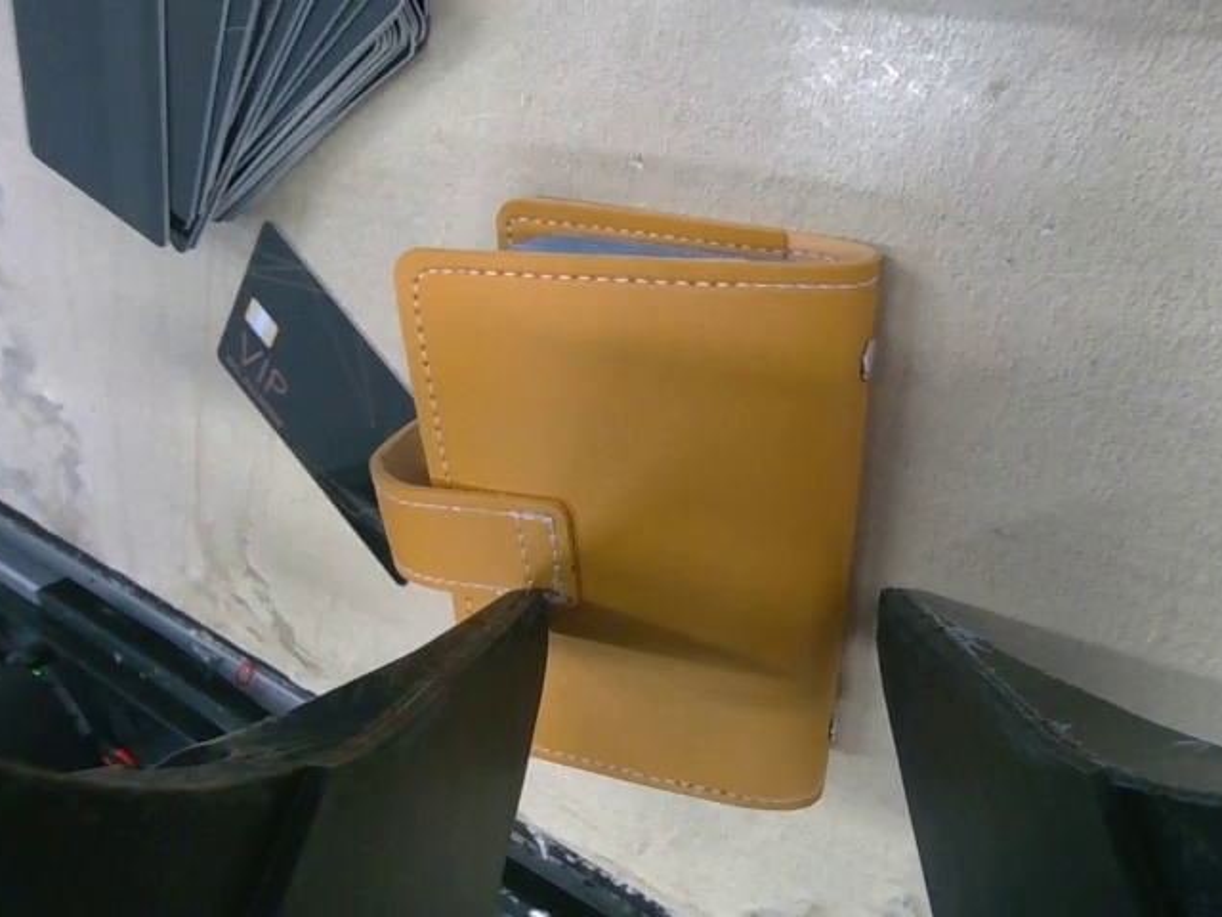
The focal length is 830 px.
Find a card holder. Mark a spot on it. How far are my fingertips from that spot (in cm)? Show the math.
Where the fingertips would meet: pixel (709, 617), depth: about 14.8 cm
Card holder: pixel (623, 467), depth: about 13.4 cm
Ahead = object depth - fingertip depth = 13.4 - 14.8 = -1.4 cm
Right of the fingertips: about -1.4 cm
Down from the fingertips: about -2.7 cm
Distance = sqrt(ahead^2 + right^2 + down^2) = sqrt((-1.4)^2 + (-1.4)^2 + (-2.7)^2) = 3.3 cm
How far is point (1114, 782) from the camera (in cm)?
6.3
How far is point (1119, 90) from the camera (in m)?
0.11
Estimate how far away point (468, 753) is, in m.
0.10
